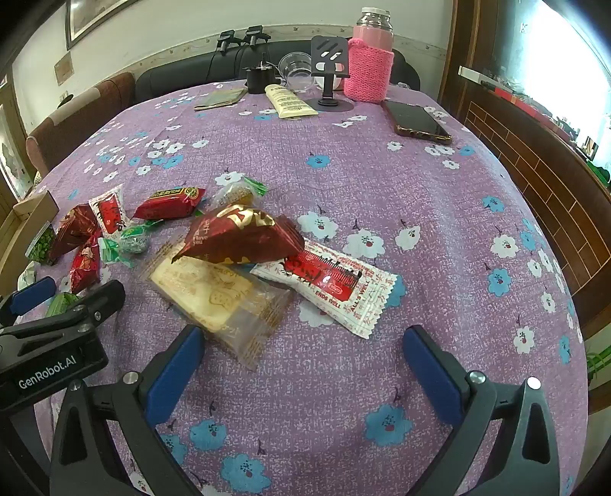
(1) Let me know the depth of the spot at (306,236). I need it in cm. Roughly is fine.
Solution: 15 cm
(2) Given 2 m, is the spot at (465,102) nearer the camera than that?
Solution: yes
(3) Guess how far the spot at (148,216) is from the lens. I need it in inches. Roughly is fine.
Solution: 6 in
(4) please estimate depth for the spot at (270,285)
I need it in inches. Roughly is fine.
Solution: 5 in
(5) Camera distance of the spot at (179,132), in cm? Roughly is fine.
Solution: 27 cm
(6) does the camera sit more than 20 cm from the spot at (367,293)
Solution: no
